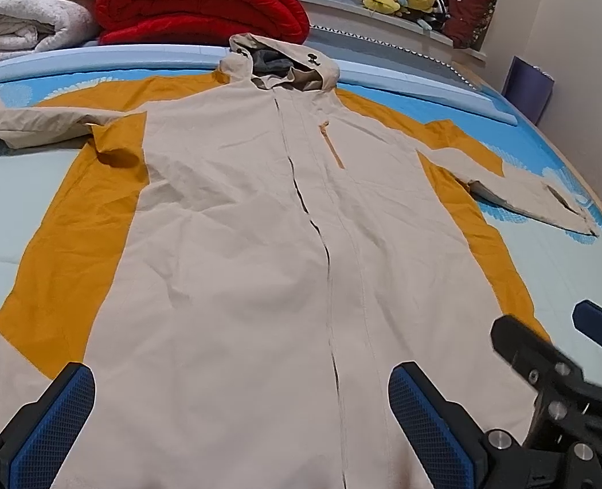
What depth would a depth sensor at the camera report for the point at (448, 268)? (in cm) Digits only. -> 39.4
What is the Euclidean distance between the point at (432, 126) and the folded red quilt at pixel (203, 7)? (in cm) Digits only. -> 61.4
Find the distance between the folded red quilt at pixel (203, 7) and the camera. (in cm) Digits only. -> 71.2
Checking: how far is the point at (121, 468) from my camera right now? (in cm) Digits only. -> 17.6
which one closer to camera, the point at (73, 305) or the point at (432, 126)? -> point at (73, 305)
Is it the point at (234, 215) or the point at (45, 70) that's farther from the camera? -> point at (45, 70)
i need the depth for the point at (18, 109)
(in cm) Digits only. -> 35.2
